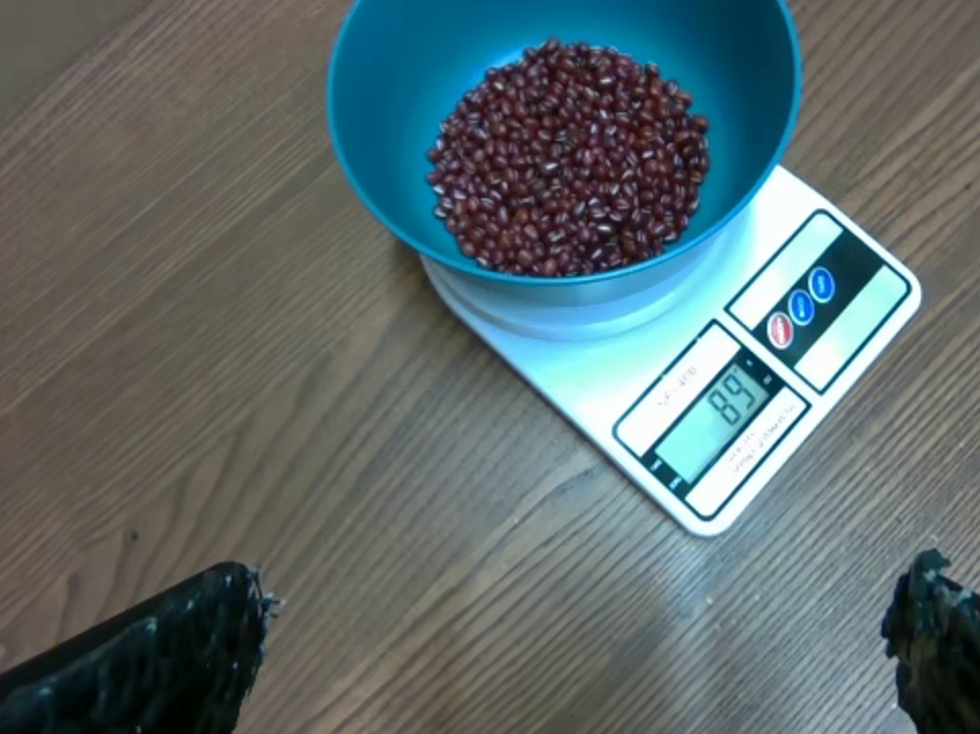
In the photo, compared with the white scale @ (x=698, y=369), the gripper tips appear lower.
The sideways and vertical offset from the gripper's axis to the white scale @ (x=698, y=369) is 4.7 cm right and 5.2 cm down.
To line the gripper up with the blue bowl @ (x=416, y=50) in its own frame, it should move 7.1 cm left and 7.0 cm up.
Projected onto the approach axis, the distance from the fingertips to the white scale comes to 18.2 cm.
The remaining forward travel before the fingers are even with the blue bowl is 23.5 cm.
